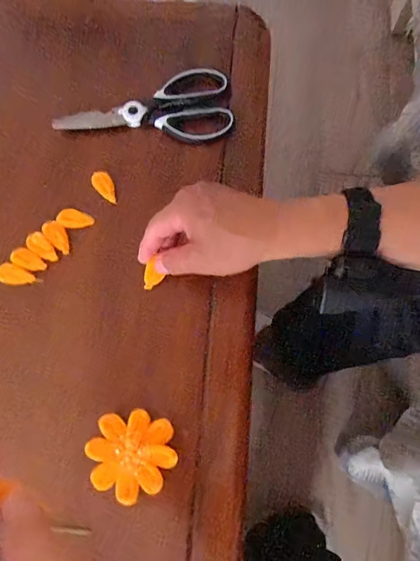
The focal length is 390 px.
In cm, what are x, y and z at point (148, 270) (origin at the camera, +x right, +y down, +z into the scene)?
(-6.2, -1.0, 39.3)

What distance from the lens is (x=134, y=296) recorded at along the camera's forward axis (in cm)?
40.7

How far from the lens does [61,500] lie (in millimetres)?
354

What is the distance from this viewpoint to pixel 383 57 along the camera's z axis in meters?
0.723

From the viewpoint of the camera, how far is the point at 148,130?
0.438 m

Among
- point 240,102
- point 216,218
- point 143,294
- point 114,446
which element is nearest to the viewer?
point 216,218

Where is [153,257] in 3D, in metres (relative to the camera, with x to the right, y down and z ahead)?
(-0.056, -0.023, 0.384)

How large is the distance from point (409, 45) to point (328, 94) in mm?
169

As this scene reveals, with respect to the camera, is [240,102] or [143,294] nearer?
[143,294]

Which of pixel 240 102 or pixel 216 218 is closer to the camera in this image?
pixel 216 218

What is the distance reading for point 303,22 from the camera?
2.943ft

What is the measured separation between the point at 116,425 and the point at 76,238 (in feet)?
0.640

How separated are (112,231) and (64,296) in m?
0.085

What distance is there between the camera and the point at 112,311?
0.407 metres

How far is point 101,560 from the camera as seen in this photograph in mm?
338

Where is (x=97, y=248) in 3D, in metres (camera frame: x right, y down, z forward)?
(-0.120, -0.034, 0.417)

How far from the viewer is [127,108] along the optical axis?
0.437 m

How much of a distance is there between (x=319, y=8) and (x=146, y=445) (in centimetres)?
92.8

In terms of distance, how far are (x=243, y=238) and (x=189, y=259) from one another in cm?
5.5

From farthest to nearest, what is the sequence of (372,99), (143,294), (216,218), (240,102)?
(372,99) → (240,102) → (143,294) → (216,218)

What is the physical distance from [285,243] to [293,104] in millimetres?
655

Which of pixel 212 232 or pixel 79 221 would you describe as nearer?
pixel 212 232

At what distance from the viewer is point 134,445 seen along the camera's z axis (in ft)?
1.158
